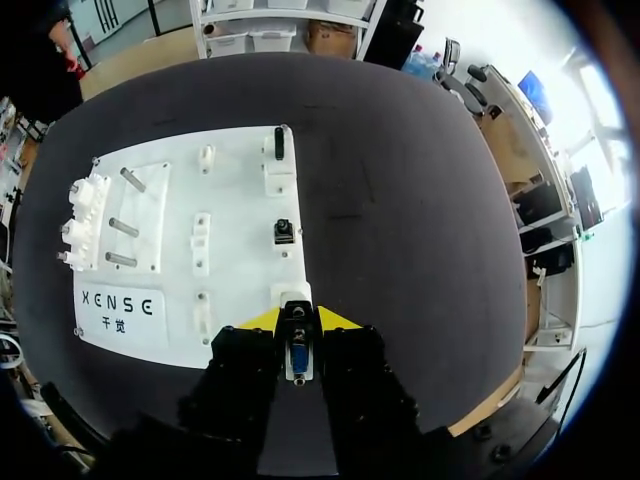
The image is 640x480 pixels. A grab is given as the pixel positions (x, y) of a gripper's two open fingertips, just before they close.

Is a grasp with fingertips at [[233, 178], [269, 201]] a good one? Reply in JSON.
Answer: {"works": false, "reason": "misses"}

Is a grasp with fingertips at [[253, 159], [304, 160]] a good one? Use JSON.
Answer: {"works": true}

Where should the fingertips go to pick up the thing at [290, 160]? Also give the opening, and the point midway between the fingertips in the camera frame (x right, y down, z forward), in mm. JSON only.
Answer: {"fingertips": [[251, 155], [305, 152]], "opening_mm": 51, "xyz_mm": [-28, -75, 187]}

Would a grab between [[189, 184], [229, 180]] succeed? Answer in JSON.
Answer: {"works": false, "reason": "misses"}

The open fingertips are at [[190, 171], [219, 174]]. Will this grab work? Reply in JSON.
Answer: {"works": false, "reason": "slips"}

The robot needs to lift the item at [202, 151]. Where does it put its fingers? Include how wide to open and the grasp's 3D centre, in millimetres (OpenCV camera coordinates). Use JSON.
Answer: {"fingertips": [[193, 158], [222, 160]], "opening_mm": 34, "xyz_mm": [-107, -79, 196]}

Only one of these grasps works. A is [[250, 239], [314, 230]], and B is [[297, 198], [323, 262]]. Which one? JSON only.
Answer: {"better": "A", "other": "misses"}

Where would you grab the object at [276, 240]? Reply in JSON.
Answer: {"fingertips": [[260, 238], [306, 239]]}

